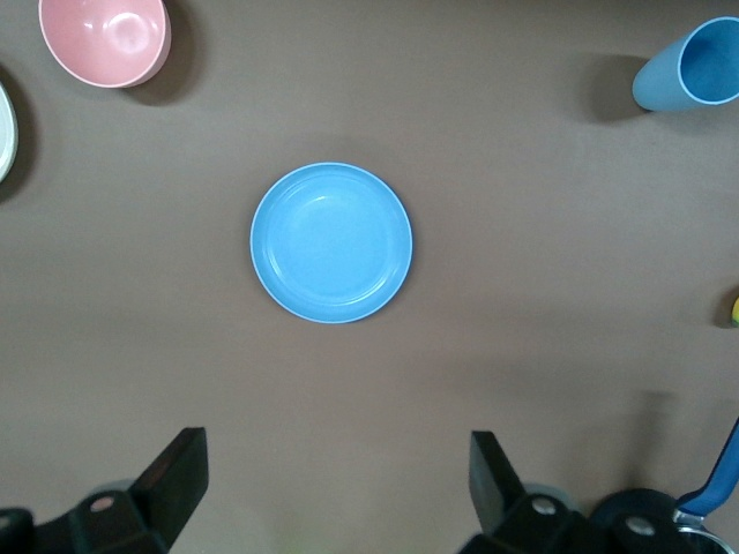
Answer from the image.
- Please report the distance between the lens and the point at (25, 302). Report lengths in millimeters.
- 594 mm
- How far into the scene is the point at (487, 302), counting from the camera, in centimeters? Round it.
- 58 cm
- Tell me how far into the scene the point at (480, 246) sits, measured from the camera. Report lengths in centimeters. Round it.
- 57 cm
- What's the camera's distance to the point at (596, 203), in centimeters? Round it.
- 55 cm
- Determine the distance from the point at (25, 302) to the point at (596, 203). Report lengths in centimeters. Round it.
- 76 cm
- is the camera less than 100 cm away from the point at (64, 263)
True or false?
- true
